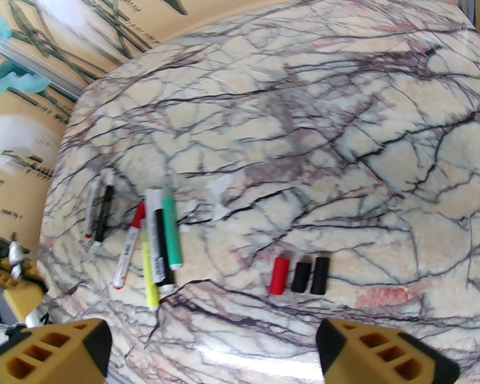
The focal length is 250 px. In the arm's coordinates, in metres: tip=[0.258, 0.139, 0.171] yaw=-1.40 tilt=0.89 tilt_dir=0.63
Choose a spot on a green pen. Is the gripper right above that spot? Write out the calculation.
Green pen: pixel (172, 237)
Where the gripper would land: (300, 285)
Offset right in the picture ≈ -0.162 m
Offset up in the picture ≈ 0.061 m
Picture right, in the arm's axes = (cos(yaw), sin(yaw)) = (cos(-1.40), sin(-1.40)) = (0.170, -0.985)
Picture up, in the arm's axes = (-sin(yaw), cos(yaw)) = (0.985, 0.170)
Move = offset right · picture right + offset up · picture up = -0.162 · (0.170, -0.985) + 0.061 · (0.985, 0.170) = (0.033, 0.170) m
Goal = tip + move = (0.258, 0.139) + (0.033, 0.170) = (0.291, 0.309) m
Length of the move = √(0.033² + 0.170²) = 0.173 m
Lined up (within 0.02 m)? 0.173 ≥ 0.02, so no
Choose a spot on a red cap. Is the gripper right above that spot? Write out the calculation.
Red cap: pixel (280, 267)
Where the gripper would land: (300, 285)
Offset right in the picture ≈ -0.021 m
Offset up in the picture ≈ 0.021 m
Picture right, in the arm's axes = (cos(yaw), sin(yaw)) = (cos(-1.40), sin(-1.40)) = (0.170, -0.985)
Picture up, in the arm's axes = (-sin(yaw), cos(yaw)) = (0.985, 0.170)
Move = offset right · picture right + offset up · picture up = -0.021 · (0.170, -0.985) + 0.021 · (0.985, 0.170) = (0.017, 0.024) m
Goal = tip + move = (0.258, 0.139) + (0.017, 0.024) = (0.275, 0.163) m
Length of the move = √(0.017² + 0.024²) = 0.029 m
Lined up (within 0.02 m)? 0.029 ≥ 0.02, so no
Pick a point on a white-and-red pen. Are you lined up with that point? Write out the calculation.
White-and-red pen: pixel (124, 260)
Where the gripper would land: (300, 285)
Offset right in the picture ≈ -0.255 m
Offset up in the picture ≈ 0.030 m
Picture right, in the arm's axes = (cos(yaw), sin(yaw)) = (cos(-1.40), sin(-1.40)) = (0.170, -0.985)
Picture up, in the arm's axes = (-sin(yaw), cos(yaw)) = (0.985, 0.170)
Move = offset right · picture right + offset up · picture up = -0.255 · (0.170, -0.985) + 0.030 · (0.985, 0.170) = (-0.014, 0.256) m
Goal = tip + move = (0.258, 0.139) + (-0.014, 0.256) = (0.244, 0.395) m
Length of the move = √((-0.014)² + 0.256²) = 0.256 m
Lined up (within 0.02 m)? 0.256 ≥ 0.02, so no
